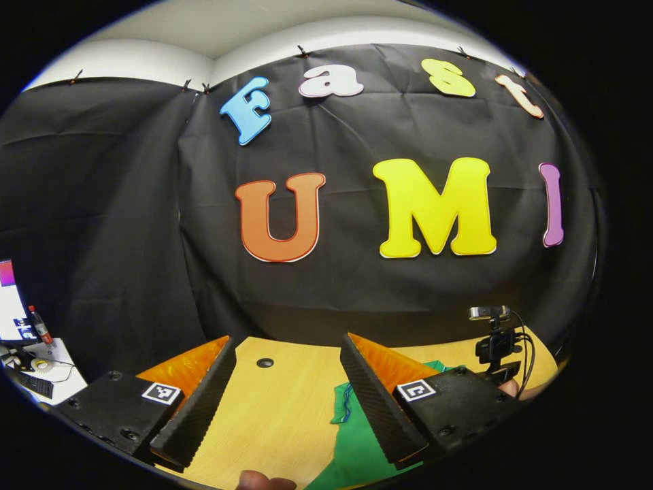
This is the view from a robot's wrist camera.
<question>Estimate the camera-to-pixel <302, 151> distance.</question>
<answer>approximately 615 mm</answer>
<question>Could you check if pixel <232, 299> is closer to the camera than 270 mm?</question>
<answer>no</answer>
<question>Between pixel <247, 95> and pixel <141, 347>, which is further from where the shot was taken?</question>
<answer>pixel <247, 95></answer>
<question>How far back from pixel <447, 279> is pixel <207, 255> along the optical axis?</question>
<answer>approximately 110 mm</answer>
